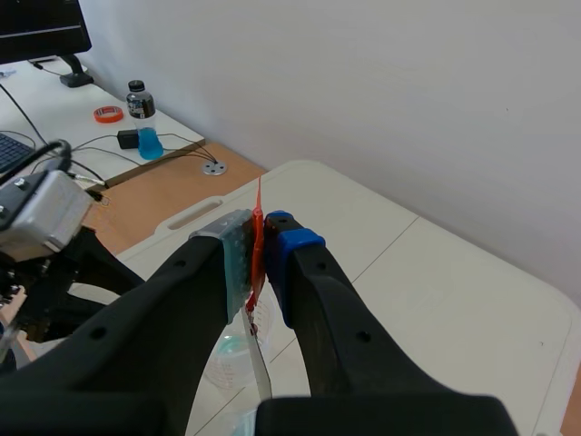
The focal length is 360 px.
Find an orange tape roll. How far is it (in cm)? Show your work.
Location: (108, 113)
Endpoints: (93, 116), (122, 112)
Size in pixels = √((122 − 93)² + (116 − 112)²) = 29 px
Physical size ≈ 9.7 cm
Depth = focal length × physical size ÷ size in pixels = 360 × 9.7 ÷ 29 = 120.4 cm
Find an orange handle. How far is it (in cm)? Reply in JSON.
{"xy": [258, 239], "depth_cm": 12.4}
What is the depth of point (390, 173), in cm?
77.6
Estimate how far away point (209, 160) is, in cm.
111.1
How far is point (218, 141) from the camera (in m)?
1.18
